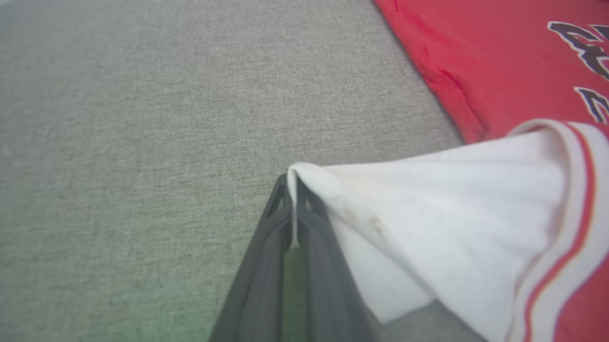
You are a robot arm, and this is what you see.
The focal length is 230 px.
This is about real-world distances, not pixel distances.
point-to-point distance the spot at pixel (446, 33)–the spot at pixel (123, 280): 230 mm.
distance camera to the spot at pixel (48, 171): 107 mm.
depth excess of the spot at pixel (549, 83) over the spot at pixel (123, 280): 55 mm.
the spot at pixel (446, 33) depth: 159 mm.
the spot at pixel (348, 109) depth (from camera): 127 mm.
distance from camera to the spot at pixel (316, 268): 64 mm.
